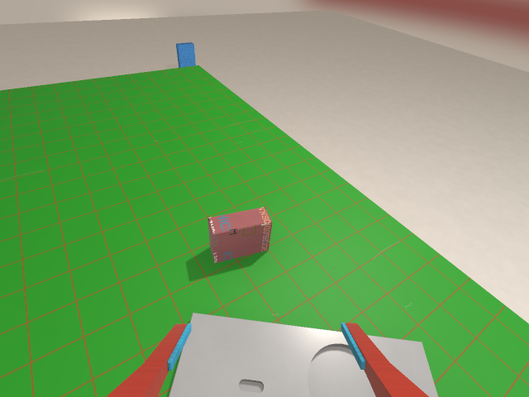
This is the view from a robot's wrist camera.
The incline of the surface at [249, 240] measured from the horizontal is 90 deg.
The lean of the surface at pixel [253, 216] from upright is 90 deg.
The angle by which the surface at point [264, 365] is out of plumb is 90 deg.
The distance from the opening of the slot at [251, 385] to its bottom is 0.3 cm.
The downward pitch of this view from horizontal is 43 deg.
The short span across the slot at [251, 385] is 0.6 cm.
